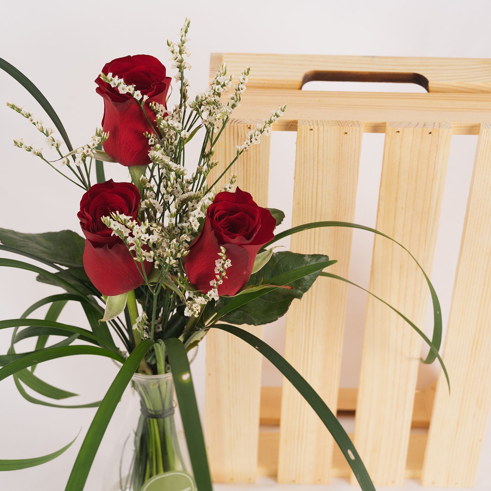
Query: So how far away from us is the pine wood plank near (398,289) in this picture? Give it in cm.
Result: The range from the camera to the pine wood plank near (398,289) is 57.0 centimeters.
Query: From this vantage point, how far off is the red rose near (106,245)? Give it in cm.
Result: The distance from the camera to the red rose near (106,245) is 40.5 centimeters.
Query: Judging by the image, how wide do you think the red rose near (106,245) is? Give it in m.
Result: The breadth of the red rose near (106,245) is about 0.036 meters.
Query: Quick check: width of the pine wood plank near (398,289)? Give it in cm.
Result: The true width of the pine wood plank near (398,289) is 4.1 centimeters.
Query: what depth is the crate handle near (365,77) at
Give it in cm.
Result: The camera sees the crate handle near (365,77) at a depth of 59.6 centimeters.
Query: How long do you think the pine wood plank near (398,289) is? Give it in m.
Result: The true length of the pine wood plank near (398,289), not its pixel size, is 0.262 meters.
